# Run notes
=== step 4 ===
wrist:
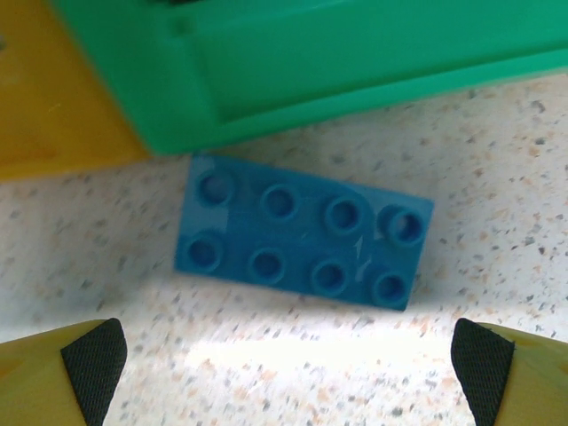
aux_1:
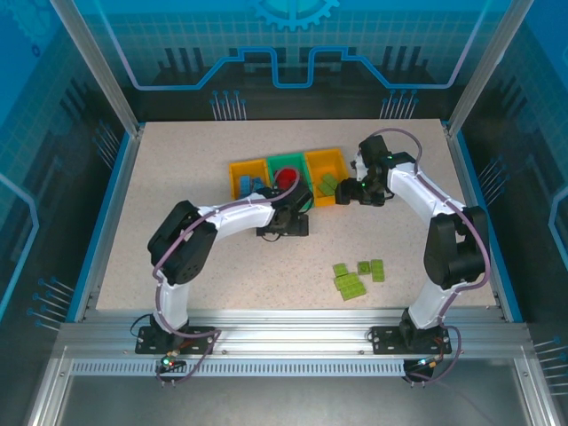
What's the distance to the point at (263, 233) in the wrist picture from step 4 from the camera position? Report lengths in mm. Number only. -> 88
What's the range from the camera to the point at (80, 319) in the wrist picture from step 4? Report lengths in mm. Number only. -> 110
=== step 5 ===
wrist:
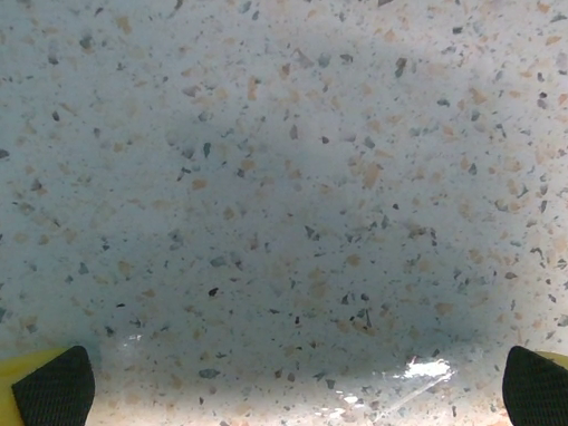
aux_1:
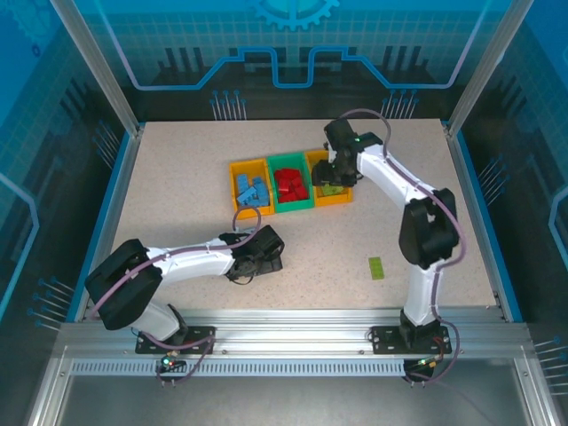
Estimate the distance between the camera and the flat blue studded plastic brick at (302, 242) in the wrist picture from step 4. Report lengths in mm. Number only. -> 88
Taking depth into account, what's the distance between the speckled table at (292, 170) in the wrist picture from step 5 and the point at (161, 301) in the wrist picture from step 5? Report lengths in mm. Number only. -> 42
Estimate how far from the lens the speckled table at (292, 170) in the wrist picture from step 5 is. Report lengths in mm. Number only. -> 96
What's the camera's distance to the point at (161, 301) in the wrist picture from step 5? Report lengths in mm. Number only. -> 98
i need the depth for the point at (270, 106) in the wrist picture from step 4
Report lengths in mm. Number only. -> 65
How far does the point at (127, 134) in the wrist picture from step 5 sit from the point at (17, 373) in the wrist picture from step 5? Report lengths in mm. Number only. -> 49
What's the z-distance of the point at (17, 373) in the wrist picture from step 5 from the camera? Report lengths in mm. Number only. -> 77
